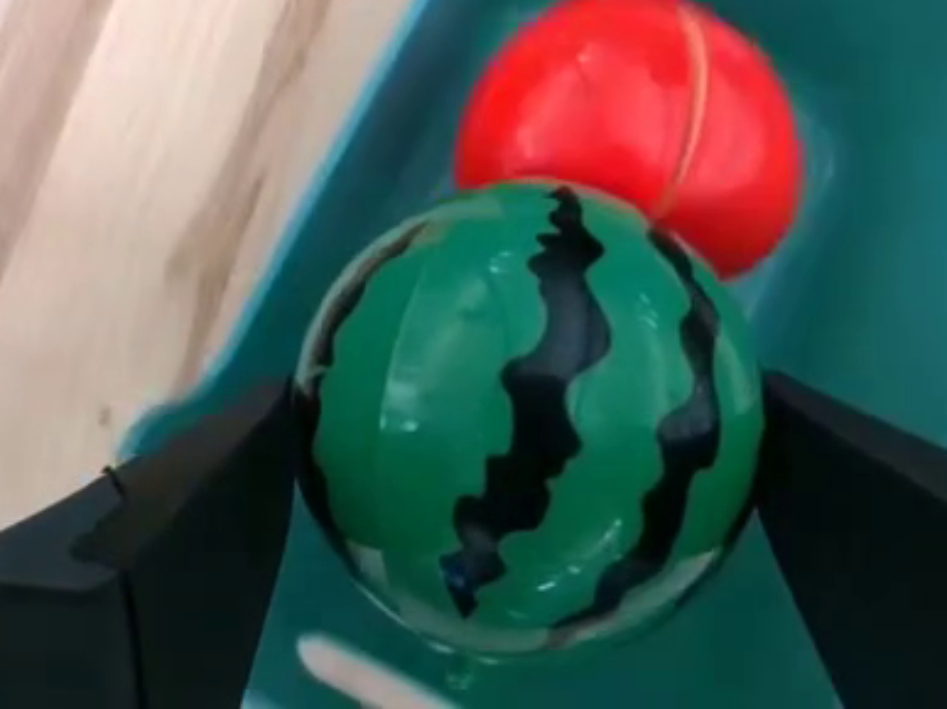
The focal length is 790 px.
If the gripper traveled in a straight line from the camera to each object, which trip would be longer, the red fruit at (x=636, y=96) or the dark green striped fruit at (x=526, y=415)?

the red fruit

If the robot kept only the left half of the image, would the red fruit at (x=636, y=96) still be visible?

no

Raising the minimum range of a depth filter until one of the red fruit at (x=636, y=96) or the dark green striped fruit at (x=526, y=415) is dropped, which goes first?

the dark green striped fruit

